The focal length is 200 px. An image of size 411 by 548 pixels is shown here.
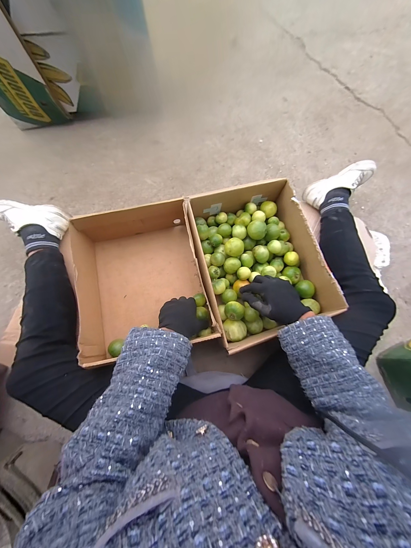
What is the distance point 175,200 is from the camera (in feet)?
1.759

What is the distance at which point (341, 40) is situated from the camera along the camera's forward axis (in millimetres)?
1114

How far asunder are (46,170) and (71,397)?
2.673ft

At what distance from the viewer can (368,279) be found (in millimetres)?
468

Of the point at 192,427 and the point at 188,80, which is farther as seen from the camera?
the point at 188,80

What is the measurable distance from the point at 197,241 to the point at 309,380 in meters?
0.344

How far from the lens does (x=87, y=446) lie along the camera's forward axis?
0.256 meters

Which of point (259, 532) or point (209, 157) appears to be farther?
point (209, 157)

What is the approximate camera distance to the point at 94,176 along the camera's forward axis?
75.8 cm

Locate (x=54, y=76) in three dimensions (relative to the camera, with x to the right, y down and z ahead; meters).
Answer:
(-0.516, -0.676, 0.696)

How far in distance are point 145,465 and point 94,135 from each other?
1048 millimetres

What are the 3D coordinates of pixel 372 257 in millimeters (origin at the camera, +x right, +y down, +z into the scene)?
(497, -50, 606)

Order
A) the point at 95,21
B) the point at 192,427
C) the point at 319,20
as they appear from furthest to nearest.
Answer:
the point at 319,20 > the point at 95,21 > the point at 192,427

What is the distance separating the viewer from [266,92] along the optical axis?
0.973 meters

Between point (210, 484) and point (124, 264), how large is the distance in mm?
481

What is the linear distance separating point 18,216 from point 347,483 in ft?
2.593

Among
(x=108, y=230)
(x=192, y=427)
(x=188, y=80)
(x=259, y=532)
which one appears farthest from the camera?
(x=188, y=80)

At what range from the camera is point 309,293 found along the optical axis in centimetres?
50.1

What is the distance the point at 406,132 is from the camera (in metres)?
0.887

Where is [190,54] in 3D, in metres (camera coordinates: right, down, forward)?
(-0.077, -1.160, 1.078)

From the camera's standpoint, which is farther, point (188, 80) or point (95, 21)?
point (188, 80)

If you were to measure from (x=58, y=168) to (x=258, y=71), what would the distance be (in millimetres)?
1071

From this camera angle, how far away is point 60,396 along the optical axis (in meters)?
0.379
